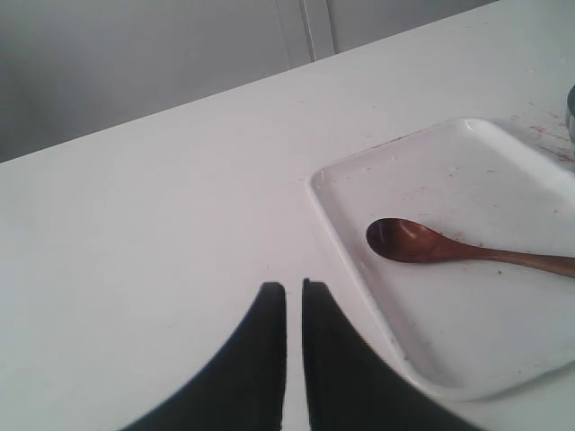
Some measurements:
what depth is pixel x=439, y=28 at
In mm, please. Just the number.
707
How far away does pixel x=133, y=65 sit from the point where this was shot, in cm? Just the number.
82.5
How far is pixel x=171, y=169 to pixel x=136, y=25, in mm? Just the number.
345
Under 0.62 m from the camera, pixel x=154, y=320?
yes
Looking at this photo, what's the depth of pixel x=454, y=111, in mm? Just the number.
532
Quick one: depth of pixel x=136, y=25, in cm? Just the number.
77.4
